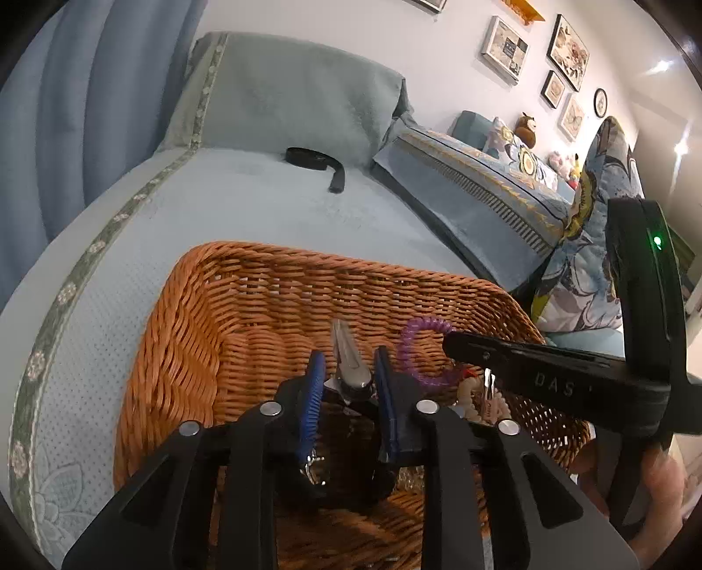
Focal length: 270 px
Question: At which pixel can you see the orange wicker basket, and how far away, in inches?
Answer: (x=184, y=351), 5 inches

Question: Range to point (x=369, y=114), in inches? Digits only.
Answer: 33

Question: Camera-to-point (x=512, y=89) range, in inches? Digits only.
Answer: 39

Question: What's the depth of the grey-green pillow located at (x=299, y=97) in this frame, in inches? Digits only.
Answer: 29

